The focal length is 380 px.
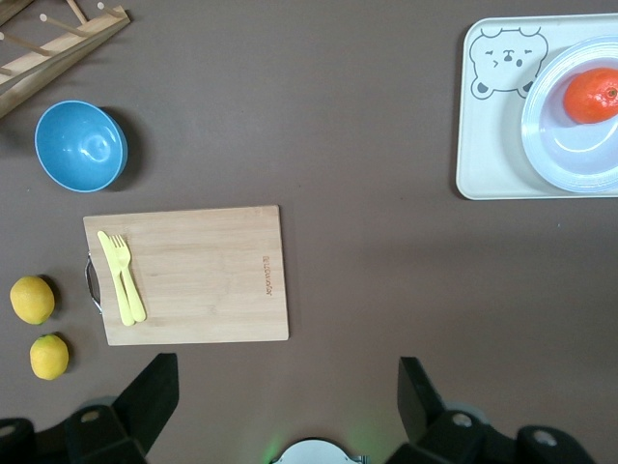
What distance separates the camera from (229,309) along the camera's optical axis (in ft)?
2.151

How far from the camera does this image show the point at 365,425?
71.2 cm

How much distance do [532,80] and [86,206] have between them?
751 millimetres

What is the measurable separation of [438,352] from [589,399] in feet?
0.970

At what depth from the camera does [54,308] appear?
68.1 cm

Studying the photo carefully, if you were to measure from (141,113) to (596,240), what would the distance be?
0.775 metres

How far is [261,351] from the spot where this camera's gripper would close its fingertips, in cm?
54.6

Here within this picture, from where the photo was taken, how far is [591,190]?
0.597 m

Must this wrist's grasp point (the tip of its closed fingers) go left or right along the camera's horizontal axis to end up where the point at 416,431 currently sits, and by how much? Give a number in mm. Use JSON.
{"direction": "right", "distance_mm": 45}

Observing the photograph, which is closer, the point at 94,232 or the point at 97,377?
the point at 94,232

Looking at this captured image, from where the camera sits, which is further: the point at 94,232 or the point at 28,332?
the point at 28,332

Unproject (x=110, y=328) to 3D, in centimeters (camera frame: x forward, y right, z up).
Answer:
(67.2, -36.5, -16.6)

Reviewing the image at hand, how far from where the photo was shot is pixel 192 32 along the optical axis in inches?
22.43

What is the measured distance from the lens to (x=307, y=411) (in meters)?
0.709

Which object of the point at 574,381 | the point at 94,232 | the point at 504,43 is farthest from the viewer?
the point at 574,381

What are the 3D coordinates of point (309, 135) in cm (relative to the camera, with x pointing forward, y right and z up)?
(59.8, -0.4, 16.0)

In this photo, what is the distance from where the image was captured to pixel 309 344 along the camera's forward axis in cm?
67.8

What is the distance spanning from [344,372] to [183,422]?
33.1 cm

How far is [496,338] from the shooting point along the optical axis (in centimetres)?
66.3

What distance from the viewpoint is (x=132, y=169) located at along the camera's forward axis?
0.619 metres

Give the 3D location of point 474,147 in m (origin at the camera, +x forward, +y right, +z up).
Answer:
(0.591, 0.258, 0.141)

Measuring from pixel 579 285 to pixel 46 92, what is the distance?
3.087ft

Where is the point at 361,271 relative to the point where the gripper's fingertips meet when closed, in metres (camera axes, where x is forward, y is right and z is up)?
(0.480, 0.095, 0.002)

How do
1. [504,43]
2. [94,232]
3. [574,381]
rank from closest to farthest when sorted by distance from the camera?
[504,43] → [94,232] → [574,381]

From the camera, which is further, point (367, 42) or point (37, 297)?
point (37, 297)

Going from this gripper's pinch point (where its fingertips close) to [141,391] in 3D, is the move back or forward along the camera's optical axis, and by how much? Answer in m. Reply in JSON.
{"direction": "back", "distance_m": 0.045}

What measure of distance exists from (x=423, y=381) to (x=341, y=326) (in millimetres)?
550
